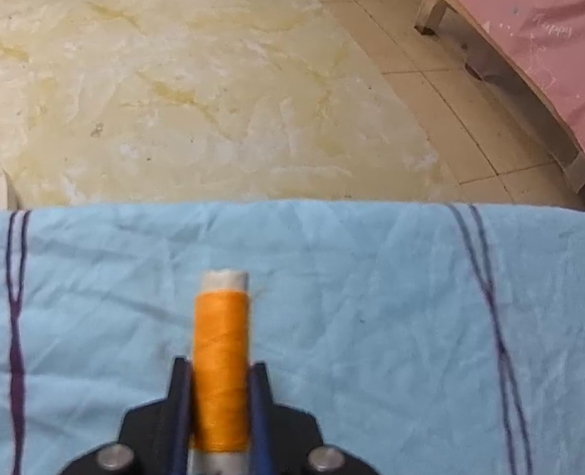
Q1. distance from camera to pixel [469, 231]? Use meters.
A1. 0.203 m

Q2. Kindly provide the distance between pixel [469, 231] and pixel [130, 198]. Use meters.
A2. 1.005 m

Q3. Estimate how far pixel [58, 43] lies from pixel [381, 166] in the physical scene. Use meters.
A3. 1.228 m

Q4. What's the distance between pixel [453, 140] and pixel [232, 424]? Use meters.
A4. 1.459 m

Q5. Estimate how far from the lens pixel [58, 43] is. Use meters.
A5. 1.343 m

Q6. Note to self: check how much farther pixel [381, 166] is from the camera than pixel [232, 424]. Use meters.
A6. 1.159 m

Q7. What's the difference between how far pixel [453, 140] is and how far pixel [524, 305] is from the camera? Use meters.
A7. 1.202 m

